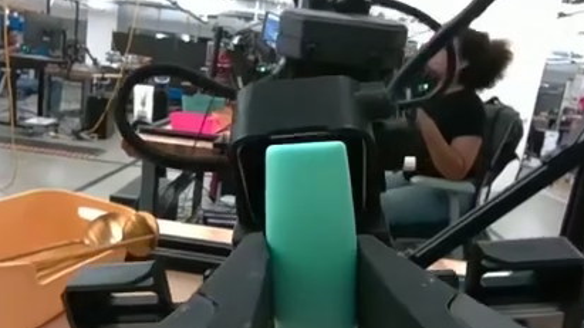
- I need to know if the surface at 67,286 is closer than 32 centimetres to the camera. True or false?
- true
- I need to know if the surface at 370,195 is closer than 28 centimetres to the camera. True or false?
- true
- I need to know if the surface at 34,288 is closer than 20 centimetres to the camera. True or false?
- false
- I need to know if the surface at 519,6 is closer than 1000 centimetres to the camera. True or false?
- true
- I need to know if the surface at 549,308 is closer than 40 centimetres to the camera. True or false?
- true
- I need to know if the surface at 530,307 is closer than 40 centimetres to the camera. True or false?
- true
